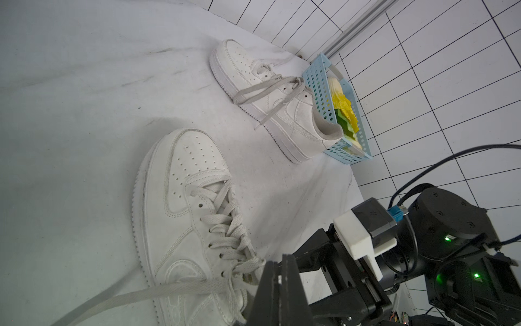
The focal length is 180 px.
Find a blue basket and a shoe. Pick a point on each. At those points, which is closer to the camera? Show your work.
Blue basket: pixel (315, 77), depth: about 52.7 cm
Shoe: pixel (273, 97), depth: about 32.5 cm
Depths: 32.5 < 52.7
Closer to the camera: shoe
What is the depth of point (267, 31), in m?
0.502
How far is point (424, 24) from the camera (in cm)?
50.1
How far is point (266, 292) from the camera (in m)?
0.069
